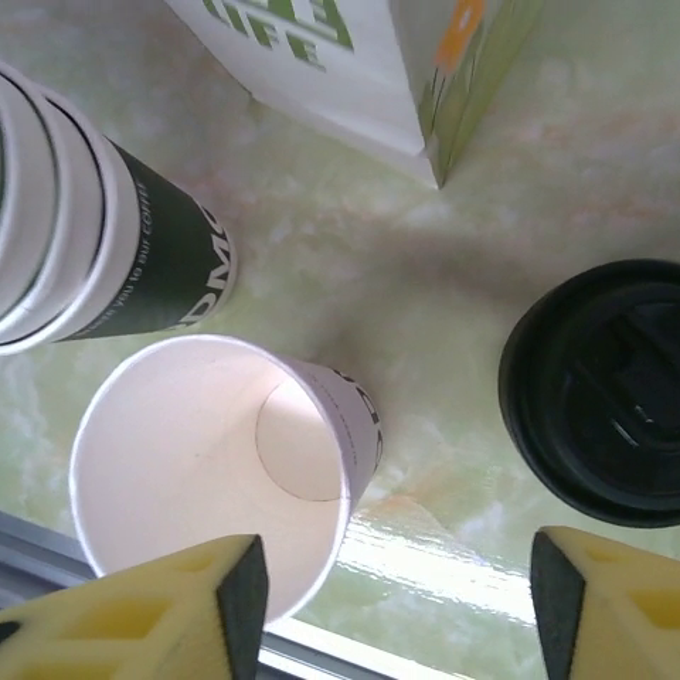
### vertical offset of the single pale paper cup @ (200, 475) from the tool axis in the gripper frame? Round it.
Down: 7 centimetres.

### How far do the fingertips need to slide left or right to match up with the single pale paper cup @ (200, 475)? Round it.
Left: 8 centimetres.

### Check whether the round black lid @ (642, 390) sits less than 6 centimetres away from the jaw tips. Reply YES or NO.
NO.

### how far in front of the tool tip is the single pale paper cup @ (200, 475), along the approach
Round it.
11 centimetres.

